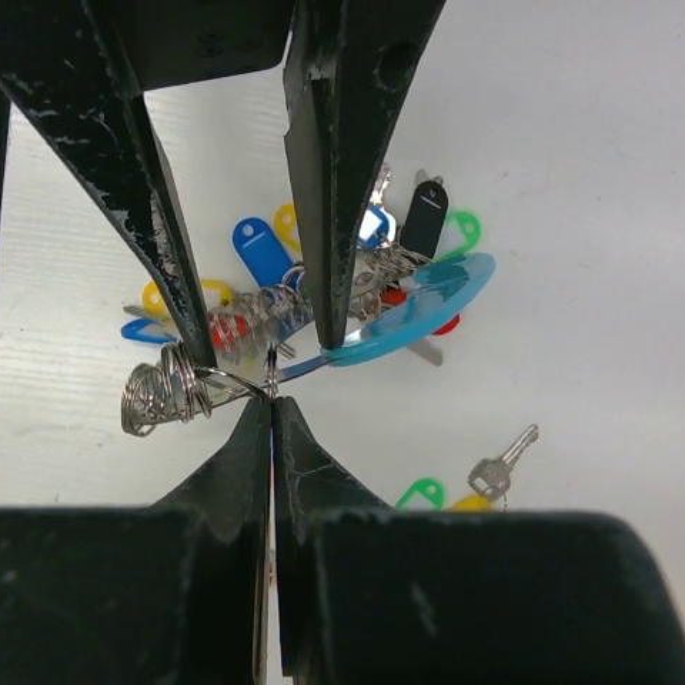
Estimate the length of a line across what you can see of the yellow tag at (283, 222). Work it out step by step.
Actual span ≈ 2.1 cm
Endpoints: (281, 206), (287, 246)
Apparent span = √((287 - 281)² + (246 - 206)²) = 40 px
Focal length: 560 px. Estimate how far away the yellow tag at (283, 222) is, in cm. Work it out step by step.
Depth = focal length × actual span / apparent span = 560 × 2.1 / 40 = 29.4 cm
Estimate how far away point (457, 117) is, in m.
0.302
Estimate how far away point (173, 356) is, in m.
0.158
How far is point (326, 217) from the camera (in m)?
0.122
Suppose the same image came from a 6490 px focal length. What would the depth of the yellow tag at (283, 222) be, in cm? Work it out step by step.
Depth = focal length × actual span / apparent span = 6490 × 2.1 / 40 = 340.7 cm
